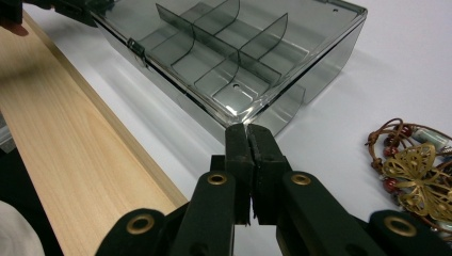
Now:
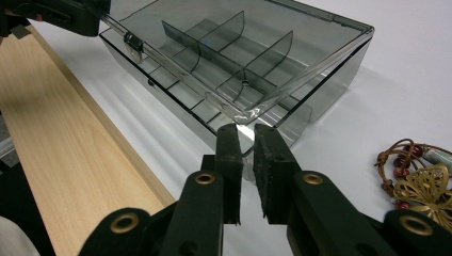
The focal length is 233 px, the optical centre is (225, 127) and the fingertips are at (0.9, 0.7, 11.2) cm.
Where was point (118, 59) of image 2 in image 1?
[112, 41]
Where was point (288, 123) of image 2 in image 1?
[280, 102]
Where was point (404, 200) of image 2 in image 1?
[392, 176]
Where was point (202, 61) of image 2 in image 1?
[196, 44]
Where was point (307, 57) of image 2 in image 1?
[301, 39]
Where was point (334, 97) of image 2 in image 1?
[327, 80]
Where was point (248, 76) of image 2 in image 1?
[244, 59]
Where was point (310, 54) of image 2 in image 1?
[304, 37]
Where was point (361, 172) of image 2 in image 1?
[352, 151]
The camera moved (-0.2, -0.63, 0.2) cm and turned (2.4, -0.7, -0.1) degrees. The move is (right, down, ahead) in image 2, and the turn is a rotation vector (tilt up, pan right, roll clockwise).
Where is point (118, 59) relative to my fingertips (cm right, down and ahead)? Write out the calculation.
Match in image 1: (112, 41)
Lens distortion: small
Corrected for the turn = (112, 41) rotated by (-2.4, 0.7, 0.1) degrees = (117, 52)
Disparity in y = 52 - 59 = -7 px, too small to triangulate
Depth ≈ 20.9 cm
Right of the camera = (x - centre x) * depth / focal length = (118 - 225) * 20.9 / 233 = -9.6 cm
Down from the camera = (y - centre y) * depth / focal length = (59 - 127) * 20.9 / 233 = -6.1 cm
Offset = (right, down, depth) - fingertips = (-9.6, -6.1, 20.9) - (0.9, 0.7, 11.2) = (-10.5, -6.8, 9.7) cm
Would closing now pinch that exact spot? no
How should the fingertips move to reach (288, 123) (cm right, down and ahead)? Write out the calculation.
Match in image 1: (280, 102)
Lens distortion: small
Corrected for the turn = (280, 102) rotated by (-2.4, 0.7, 0.1) degrees = (283, 112)
Disparity in y = 112 - 123 = -11 px
Pixels from centre = 112 - 127 = -15 px
Depth = (focal length * move down - pixels from centre * move ahead) / disparity = (233 * (-0.63) - (-15) * 0.2) / (-11) = (-146.79 - (-3)) / (-11) = -143.79 / (-11) = 13.1 cm
Right of the camera = (x - centre x) * depth / focal length = (288 - 225) * 13.1 / 233 = 3.5 cm
Down from the camera = (y - centre y) * depth / focal length = (123 - 127) * 13.1 / 233 = -0.2 cm
Offset = (right, down, depth) - fingertips = (3.5, -0.2, 13.1) - (0.9, 0.7, 11.2) = (2.6, -0.9, 1.9) cm
Would closing now pinch that exact spot? no
